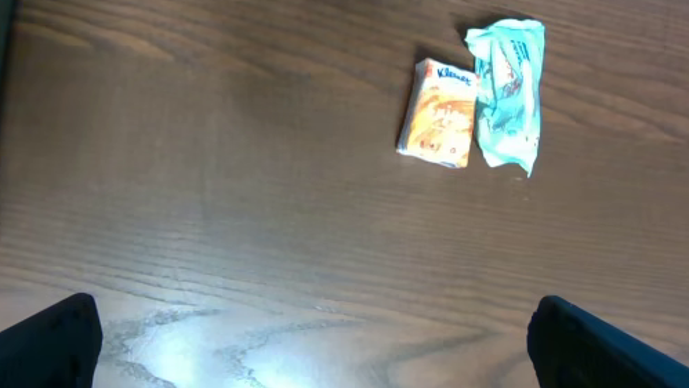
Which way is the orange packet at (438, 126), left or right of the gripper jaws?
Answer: Right.
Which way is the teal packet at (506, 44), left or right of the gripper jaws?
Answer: Right.
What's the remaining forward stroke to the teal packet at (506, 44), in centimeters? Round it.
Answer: 27 cm forward.
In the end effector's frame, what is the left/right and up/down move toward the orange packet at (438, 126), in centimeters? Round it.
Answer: 9 cm right, 5 cm down.
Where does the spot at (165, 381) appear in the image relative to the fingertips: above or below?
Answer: Below.
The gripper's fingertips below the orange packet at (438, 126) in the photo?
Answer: Yes.
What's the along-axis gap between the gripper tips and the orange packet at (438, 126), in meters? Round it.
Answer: 0.24 m forward.
